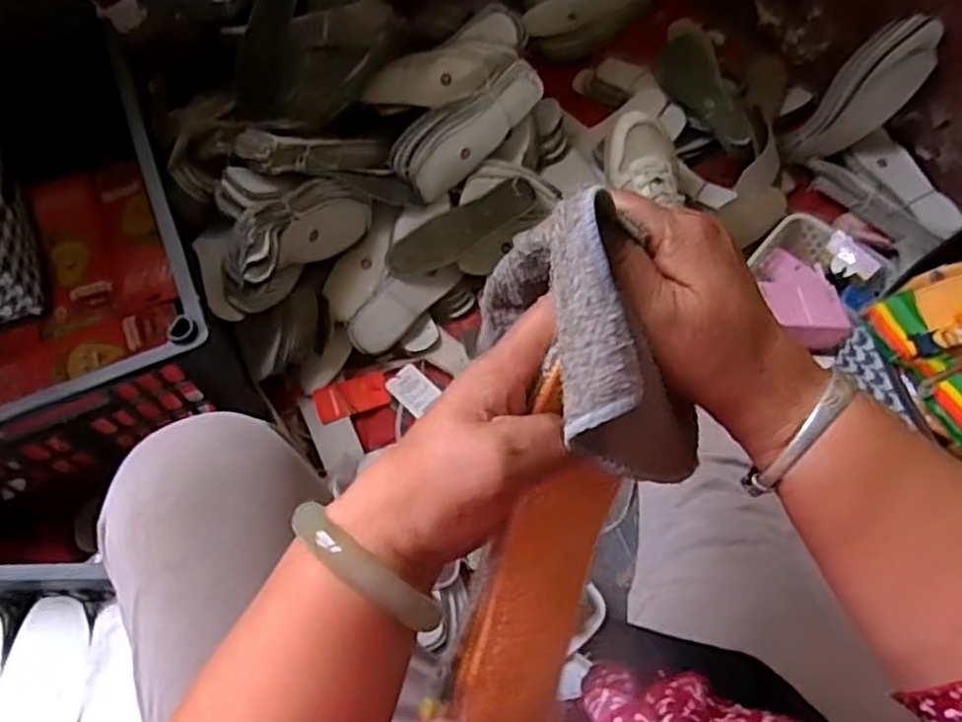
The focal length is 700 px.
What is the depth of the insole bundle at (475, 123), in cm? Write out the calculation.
Edge pixels: (407, 181), (531, 66)
Actual span ≈ 23.0 cm
Apparent span = √((531 − 407)² + (181 − 66)²) = 169 px
Depth = focal length × actual span ÷ apparent span = 700 × 23.0 ÷ 169 = 95.3 cm
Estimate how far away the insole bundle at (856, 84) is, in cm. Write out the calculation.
Edge pixels: (933, 17), (802, 164)
Actual span ≈ 27.6 cm
Apparent span = √((933 − 802)² + (164 − 17)²) = 197 px
Depth = focal length × actual span ÷ apparent span = 700 × 27.6 ÷ 197 = 98.1 cm
